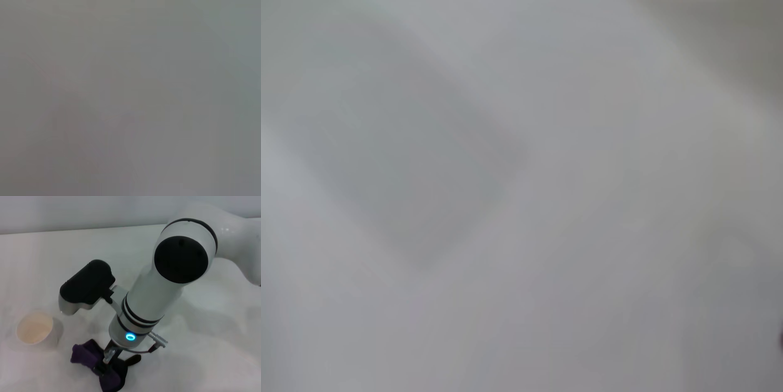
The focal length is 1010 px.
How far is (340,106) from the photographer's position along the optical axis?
316 mm

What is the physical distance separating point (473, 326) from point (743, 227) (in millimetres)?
78

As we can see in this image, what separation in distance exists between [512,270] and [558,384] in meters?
0.034

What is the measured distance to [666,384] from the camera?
0.252 metres

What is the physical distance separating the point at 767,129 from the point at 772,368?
0.062 metres

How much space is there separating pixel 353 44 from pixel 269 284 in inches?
3.04

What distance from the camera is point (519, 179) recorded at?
0.934 feet

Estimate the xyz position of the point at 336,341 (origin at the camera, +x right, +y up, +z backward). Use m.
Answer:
(-0.051, -0.041, -0.294)

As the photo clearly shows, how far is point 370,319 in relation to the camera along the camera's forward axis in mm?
291

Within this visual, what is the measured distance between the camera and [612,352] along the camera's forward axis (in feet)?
0.852

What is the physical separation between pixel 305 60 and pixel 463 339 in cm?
10.8

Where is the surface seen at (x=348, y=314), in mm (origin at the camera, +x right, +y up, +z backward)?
(-48, -33, -294)

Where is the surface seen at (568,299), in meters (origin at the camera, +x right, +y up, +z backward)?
(0.012, -0.028, -0.269)

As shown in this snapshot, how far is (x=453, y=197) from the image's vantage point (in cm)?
29.1

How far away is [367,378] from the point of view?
28.7 cm

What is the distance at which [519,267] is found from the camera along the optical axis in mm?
277

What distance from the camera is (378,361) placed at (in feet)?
0.941

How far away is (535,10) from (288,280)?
4.20 inches
